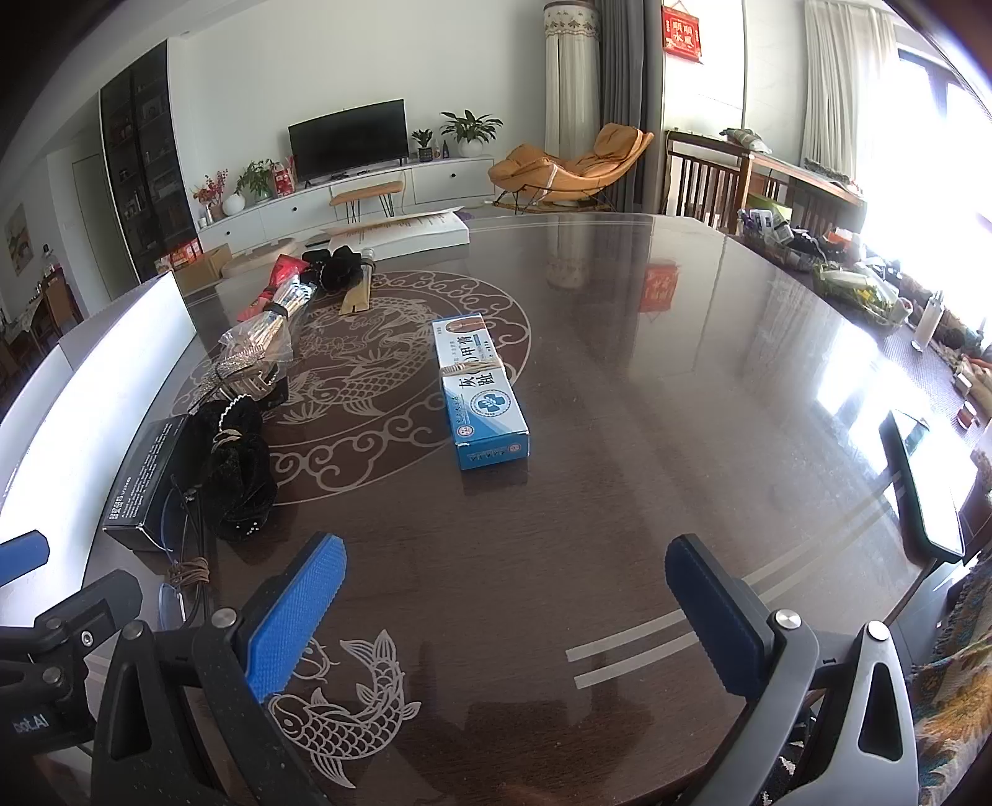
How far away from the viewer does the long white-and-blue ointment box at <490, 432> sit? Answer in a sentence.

I'd say 8.2 in.

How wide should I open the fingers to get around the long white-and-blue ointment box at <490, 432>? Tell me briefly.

Around 1.6 in across.

